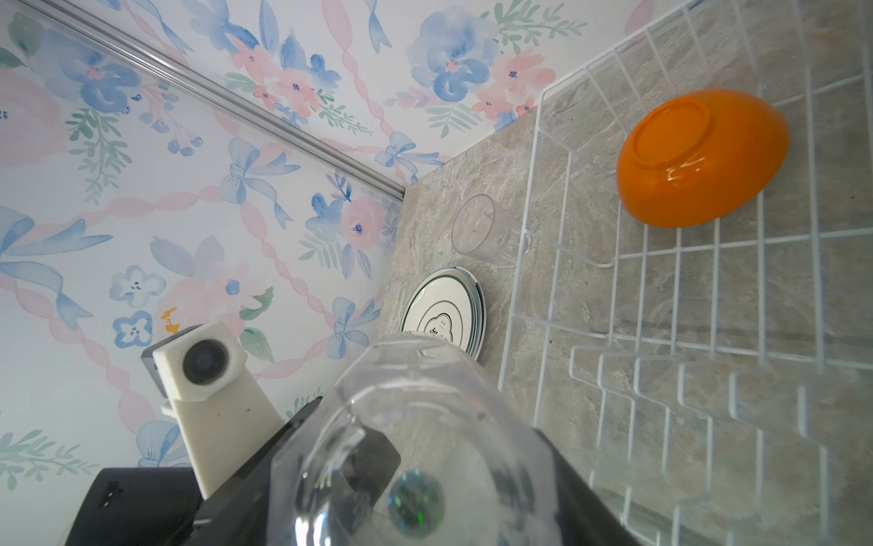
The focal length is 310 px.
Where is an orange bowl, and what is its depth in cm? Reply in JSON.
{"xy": [704, 152], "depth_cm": 23.7}
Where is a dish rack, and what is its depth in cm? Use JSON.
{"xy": [695, 385], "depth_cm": 25.9}
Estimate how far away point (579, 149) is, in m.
0.421
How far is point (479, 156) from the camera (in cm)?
61.0
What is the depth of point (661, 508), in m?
0.254
